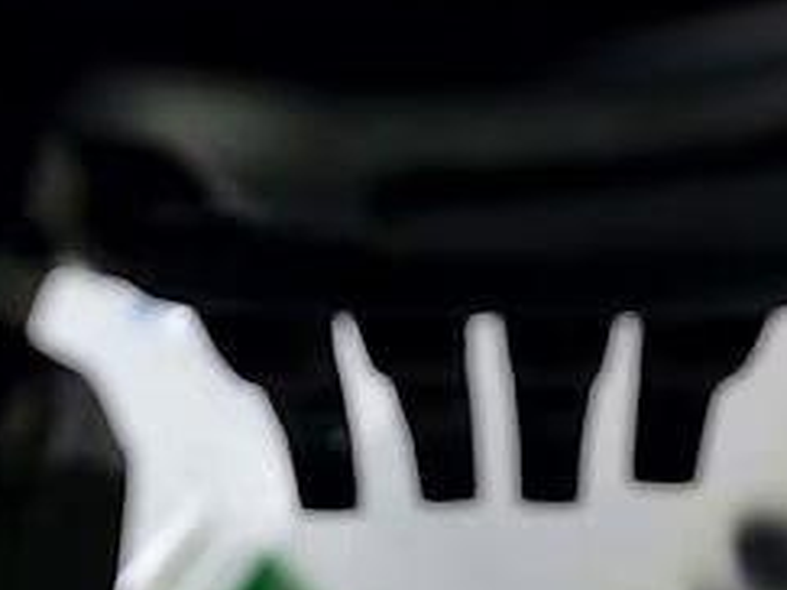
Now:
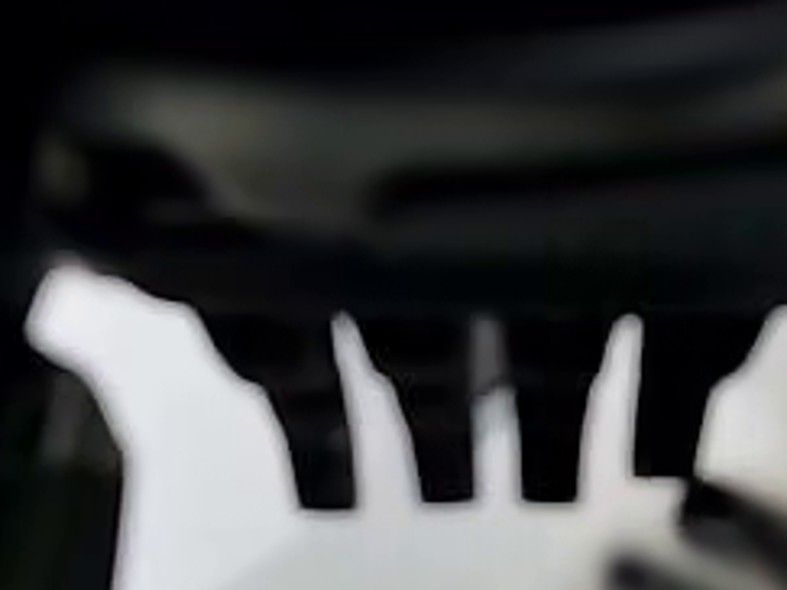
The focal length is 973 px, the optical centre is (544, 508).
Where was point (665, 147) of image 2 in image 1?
on the gripper
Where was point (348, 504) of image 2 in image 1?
on the gripper
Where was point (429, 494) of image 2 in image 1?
on the gripper
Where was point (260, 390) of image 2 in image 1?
on the gripper
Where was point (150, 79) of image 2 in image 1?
on the gripper
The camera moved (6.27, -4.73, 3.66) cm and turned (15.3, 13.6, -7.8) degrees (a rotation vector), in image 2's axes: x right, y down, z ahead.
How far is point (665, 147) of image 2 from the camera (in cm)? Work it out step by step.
Match in image 1: it moves with the camera, so can't triangulate
Depth ≈ 5.4 cm
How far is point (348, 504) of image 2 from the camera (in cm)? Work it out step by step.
Match in image 1: it moves with the camera, so can't triangulate
Depth ≈ 13.2 cm
